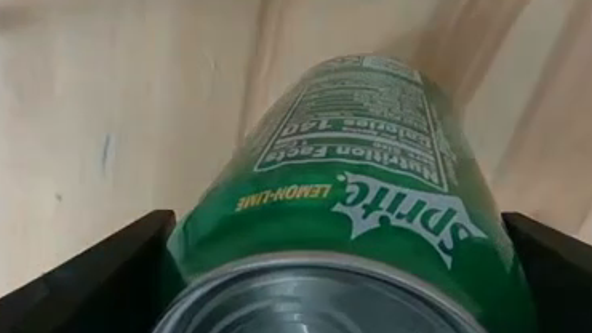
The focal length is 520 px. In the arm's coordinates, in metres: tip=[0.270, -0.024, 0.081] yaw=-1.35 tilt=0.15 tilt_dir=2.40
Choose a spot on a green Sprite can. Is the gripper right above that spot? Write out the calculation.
Green Sprite can: at (349, 320)
Going straight down, the gripper lands at: (335, 234)
Offset right in the picture ≈ 0.003 m
Offset up in the picture ≈ 0.014 m (measured parallel to the ground, though from here the point appears below the landing spot)
Picture right, in the arm's axes = (cos(yaw), sin(yaw)) = (cos(-1.35), sin(-1.35)) = (0.219, -0.976)
Picture up, in the arm's axes = (-sin(yaw), cos(yaw)) = (0.976, 0.219)
Move = offset right × picture right + offset up × picture up = 0.003 × (0.219, -0.976) + 0.014 × (0.976, 0.219) = (0.014, 0.000) m
Goal = tip + move = (0.270, -0.024) + (0.014, 0.000) = (0.284, -0.024) m
Length of the move = √(0.014² + 0.000²) = 0.014 m
Lined up (within 0.02 m)? 0.014 < 0.02, so yes
